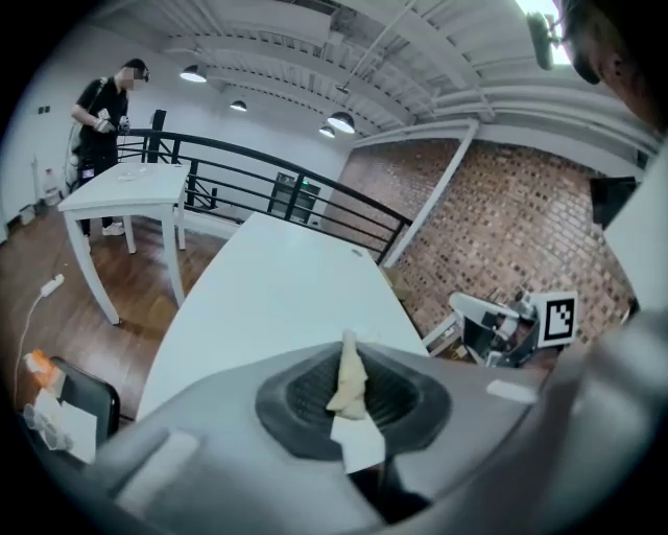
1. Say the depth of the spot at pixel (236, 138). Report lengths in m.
3.799m
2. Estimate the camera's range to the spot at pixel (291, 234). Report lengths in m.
0.607m
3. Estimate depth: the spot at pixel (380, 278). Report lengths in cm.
64.4cm
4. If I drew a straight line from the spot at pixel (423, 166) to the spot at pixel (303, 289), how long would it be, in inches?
105.4in
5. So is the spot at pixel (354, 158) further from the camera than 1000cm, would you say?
no
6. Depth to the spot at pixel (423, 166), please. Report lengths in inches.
80.7in
